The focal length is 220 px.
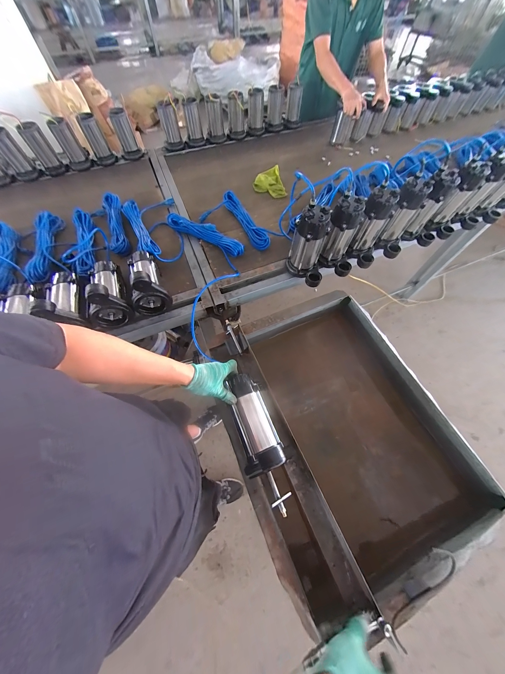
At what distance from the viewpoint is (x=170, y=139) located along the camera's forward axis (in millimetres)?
1256

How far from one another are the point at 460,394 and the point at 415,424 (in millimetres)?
1069

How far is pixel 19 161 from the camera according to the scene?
46.35 inches

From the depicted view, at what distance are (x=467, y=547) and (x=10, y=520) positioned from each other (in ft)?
2.762

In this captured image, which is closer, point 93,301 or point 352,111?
point 93,301

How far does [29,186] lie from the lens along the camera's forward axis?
1.108 meters

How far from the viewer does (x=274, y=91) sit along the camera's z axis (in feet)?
4.231

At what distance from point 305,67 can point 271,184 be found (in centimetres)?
91.5

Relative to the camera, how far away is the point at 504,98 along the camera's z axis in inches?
63.02

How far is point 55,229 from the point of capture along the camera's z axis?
0.975 meters

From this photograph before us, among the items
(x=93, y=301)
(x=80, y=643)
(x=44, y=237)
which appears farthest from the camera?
(x=44, y=237)

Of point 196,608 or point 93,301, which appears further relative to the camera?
point 196,608

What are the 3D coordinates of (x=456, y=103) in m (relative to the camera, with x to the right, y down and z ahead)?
(1.357, -1.551, 1.452)

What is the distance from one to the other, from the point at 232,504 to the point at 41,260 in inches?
56.36

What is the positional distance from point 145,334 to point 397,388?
0.884 meters

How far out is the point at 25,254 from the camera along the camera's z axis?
898 millimetres

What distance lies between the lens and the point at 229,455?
4.319 feet

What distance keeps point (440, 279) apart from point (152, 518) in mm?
2457

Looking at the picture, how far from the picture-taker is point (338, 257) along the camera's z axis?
0.865m

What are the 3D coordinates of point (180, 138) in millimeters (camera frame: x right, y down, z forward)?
(-418, -1149, 1270)

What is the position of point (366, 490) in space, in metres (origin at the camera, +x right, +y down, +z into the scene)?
(0.335, 0.452, 0.644)

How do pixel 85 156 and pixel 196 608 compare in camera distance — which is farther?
pixel 85 156

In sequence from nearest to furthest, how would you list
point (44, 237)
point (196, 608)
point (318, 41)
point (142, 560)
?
1. point (142, 560)
2. point (44, 237)
3. point (196, 608)
4. point (318, 41)
